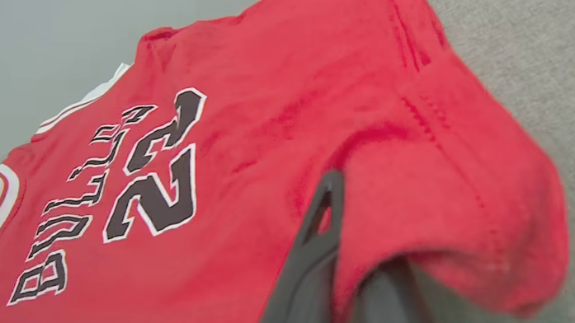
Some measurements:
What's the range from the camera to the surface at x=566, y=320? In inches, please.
4.0in
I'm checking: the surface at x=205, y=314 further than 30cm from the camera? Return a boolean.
false
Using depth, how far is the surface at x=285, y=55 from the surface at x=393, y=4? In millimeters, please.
70mm
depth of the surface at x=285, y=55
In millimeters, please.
244mm
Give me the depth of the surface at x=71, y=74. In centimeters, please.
81.4cm
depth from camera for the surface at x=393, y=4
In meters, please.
0.217m
